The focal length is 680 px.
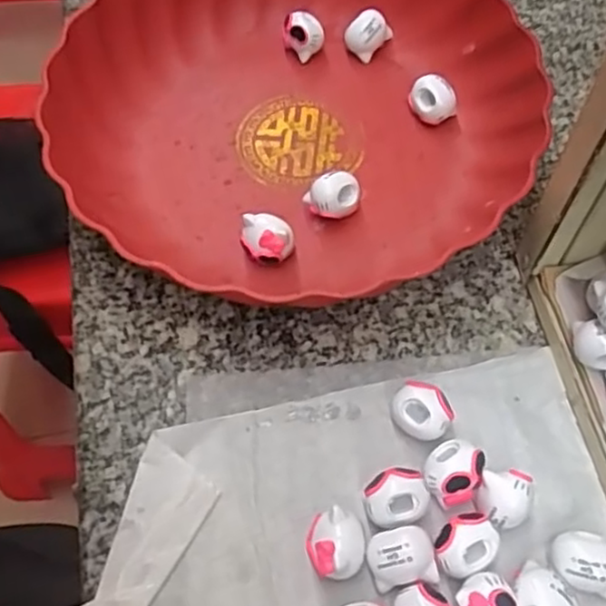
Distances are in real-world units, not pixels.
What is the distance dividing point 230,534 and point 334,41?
0.293m

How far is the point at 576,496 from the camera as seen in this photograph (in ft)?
0.908

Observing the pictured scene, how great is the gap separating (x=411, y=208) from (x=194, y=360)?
0.444 feet

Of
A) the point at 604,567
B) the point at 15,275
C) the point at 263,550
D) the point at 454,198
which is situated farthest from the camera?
the point at 15,275

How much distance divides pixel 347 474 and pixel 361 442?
0.60 inches

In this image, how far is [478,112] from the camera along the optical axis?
375mm

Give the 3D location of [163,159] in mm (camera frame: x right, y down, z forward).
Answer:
(-75, -78, 373)

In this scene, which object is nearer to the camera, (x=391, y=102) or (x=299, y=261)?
(x=299, y=261)

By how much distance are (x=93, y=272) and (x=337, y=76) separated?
0.187 m

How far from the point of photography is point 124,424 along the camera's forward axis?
30.2 centimetres

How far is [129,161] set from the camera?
1.213 feet

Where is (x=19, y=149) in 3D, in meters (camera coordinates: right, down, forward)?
(-0.259, -0.140, 0.636)

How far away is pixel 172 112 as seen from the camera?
39.0cm

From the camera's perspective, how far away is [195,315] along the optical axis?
328mm

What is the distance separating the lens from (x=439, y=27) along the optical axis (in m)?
0.396

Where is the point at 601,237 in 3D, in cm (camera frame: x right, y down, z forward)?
(12.9, -2.8, 29.0)

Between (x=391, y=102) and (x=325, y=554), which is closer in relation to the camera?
(x=325, y=554)

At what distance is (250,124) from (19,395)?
822mm

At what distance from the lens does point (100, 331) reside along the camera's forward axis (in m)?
0.325

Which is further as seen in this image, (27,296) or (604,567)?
(27,296)

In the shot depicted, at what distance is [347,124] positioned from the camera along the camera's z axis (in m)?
0.386

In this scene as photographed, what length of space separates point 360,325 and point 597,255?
11.2 cm

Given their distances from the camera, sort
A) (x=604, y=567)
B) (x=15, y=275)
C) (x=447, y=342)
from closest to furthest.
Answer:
(x=604, y=567)
(x=447, y=342)
(x=15, y=275)
